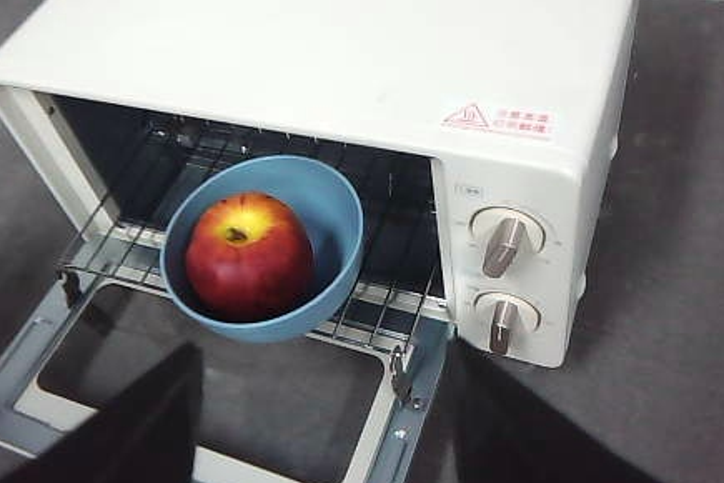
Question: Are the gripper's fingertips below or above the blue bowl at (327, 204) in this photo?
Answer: Below

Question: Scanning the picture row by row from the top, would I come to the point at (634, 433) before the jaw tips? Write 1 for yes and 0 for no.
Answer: 0

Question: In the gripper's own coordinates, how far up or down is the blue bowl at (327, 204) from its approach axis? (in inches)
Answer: Down by 3.8 in

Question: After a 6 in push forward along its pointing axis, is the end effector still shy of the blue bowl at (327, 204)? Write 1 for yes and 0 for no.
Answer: 1

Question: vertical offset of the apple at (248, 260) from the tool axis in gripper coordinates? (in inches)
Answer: Down by 4.2 in

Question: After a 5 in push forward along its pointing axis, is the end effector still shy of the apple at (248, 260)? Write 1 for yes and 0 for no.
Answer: 1

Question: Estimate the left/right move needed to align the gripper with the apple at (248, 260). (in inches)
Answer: Left by 1.5 in

